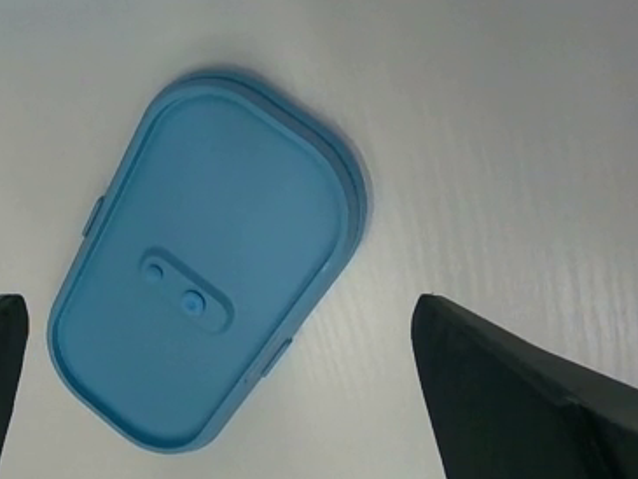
The lid is approximately 98 mm in width.
In camera coordinates, the lid has a depth of 277 mm.
